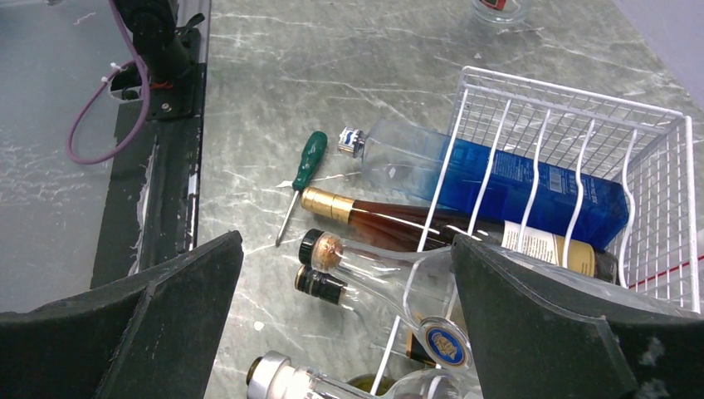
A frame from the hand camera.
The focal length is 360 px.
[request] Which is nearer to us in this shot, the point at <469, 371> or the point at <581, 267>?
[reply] point at <469, 371>
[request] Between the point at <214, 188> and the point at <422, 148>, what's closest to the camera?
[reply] point at <422, 148>
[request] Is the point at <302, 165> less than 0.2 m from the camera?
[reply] No.
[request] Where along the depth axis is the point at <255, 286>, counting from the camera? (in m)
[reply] 0.410
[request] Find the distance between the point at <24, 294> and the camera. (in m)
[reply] 0.413
